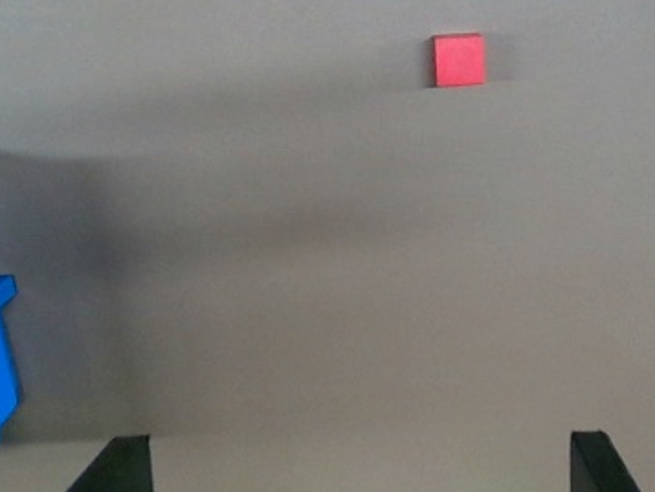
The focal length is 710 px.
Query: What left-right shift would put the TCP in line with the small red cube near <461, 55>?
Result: 0.052 m right
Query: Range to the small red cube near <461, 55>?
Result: 0.522 m
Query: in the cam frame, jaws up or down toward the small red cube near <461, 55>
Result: up
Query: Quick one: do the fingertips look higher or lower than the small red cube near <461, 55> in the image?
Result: lower
